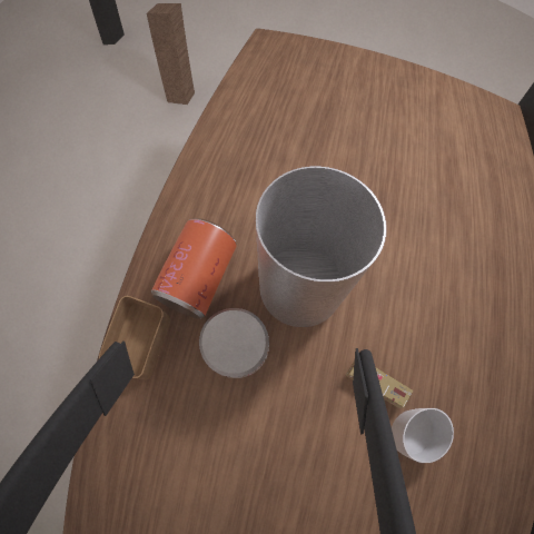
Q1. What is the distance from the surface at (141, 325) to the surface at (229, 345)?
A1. 13 centimeters

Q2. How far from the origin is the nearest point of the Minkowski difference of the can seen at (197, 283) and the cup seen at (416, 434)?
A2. 27 centimeters

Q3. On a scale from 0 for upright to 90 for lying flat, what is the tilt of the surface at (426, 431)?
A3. 89°

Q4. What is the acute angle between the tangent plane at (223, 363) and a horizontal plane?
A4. 0°

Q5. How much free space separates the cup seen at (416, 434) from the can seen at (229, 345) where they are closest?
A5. 19 centimeters

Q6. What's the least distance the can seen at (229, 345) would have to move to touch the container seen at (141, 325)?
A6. 5 centimeters

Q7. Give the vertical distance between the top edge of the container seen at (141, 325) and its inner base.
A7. 3 centimeters

